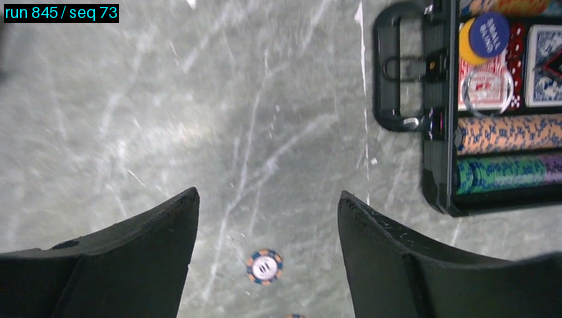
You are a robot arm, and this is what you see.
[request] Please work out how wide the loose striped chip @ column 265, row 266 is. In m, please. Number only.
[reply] 0.041
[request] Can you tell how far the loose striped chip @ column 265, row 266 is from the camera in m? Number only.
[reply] 0.321
